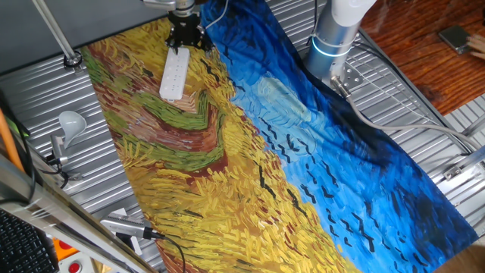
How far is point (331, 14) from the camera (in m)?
0.96
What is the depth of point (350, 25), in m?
0.97
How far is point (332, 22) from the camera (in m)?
0.98
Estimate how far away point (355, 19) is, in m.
0.95
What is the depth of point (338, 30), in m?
0.99
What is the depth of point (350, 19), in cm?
95.2
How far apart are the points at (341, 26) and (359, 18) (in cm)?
5.1
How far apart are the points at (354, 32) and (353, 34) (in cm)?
0.6
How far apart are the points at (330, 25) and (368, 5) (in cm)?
11.3
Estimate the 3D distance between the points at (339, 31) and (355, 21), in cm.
4.8
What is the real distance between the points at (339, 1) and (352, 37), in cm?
16.0
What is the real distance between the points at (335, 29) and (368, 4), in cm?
11.1
